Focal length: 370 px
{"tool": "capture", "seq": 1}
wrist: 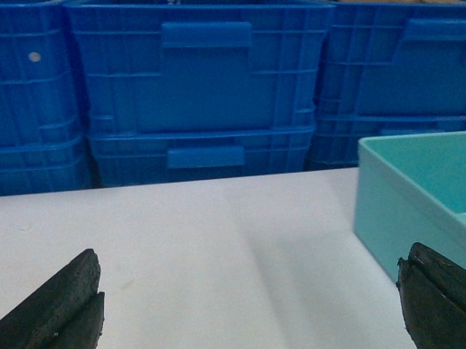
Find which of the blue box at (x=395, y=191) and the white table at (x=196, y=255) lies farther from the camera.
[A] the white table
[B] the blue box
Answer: [A] the white table
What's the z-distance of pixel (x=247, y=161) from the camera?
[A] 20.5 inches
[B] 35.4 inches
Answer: [A] 20.5 inches
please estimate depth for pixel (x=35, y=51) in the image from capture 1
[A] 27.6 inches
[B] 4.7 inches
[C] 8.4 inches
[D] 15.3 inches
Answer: [D] 15.3 inches
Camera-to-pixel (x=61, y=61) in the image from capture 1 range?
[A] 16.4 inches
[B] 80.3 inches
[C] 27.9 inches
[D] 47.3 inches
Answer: [A] 16.4 inches
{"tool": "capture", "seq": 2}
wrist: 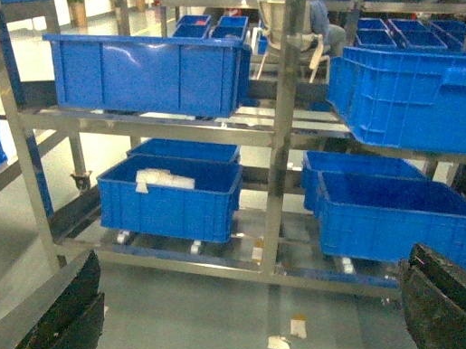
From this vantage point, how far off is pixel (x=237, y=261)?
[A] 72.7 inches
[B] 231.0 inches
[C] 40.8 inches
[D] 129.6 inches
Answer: [C] 40.8 inches
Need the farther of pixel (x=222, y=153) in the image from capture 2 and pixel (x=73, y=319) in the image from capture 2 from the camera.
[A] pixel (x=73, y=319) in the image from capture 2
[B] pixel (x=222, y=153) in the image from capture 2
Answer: [B] pixel (x=222, y=153) in the image from capture 2
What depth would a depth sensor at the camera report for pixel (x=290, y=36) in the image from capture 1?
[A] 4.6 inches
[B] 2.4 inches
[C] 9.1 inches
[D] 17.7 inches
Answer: [D] 17.7 inches
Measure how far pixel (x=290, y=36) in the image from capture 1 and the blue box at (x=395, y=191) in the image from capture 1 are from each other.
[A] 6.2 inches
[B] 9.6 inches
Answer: [B] 9.6 inches
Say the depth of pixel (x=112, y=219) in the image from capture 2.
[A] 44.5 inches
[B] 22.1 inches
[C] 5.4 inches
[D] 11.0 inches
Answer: [A] 44.5 inches
